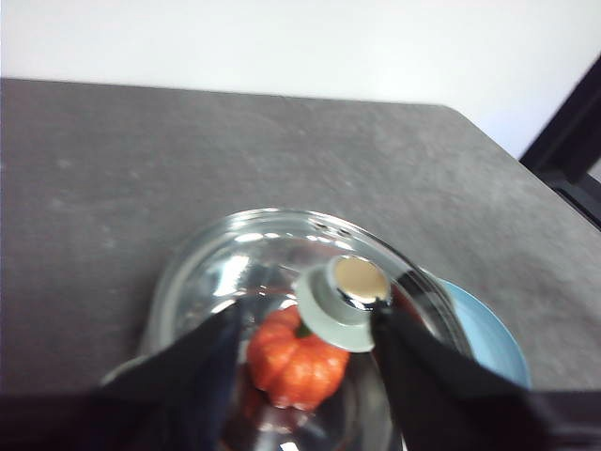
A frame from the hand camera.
left-right and up-down from the tool axis to the pumpkin seen at x=296, y=362: 0 inches to the left, 5 inches down
the lid seen at x=244, y=254 offset from gripper (L/R): 2 inches to the left
TCP approach distance the knob seen at x=342, y=300: 4 inches
